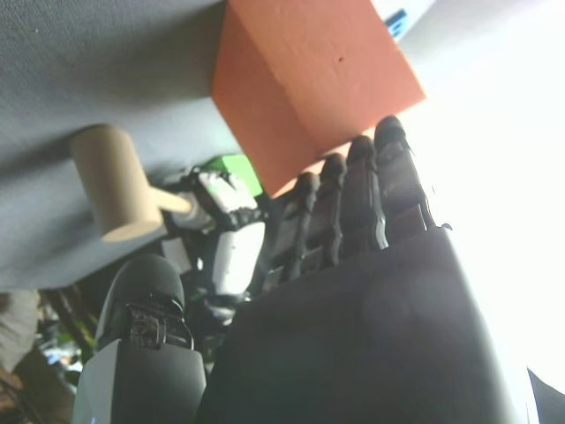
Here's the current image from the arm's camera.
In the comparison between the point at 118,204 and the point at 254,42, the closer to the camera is the point at 254,42.
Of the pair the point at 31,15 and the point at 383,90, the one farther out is the point at 383,90.
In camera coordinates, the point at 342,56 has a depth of 18 cm.
